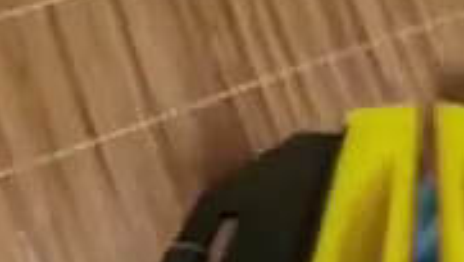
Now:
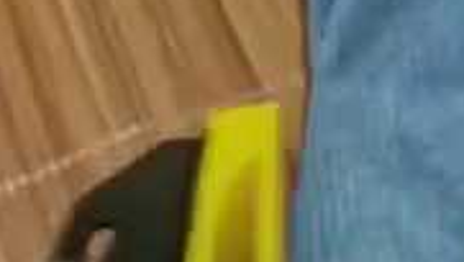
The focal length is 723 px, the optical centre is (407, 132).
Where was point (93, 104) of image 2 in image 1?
out of view
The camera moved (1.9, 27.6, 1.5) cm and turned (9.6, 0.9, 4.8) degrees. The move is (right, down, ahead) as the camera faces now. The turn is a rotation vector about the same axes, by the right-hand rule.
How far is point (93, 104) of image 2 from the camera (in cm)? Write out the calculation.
In image 1: out of view, so can't triangulate
Depth by eye ~ 20.4 cm
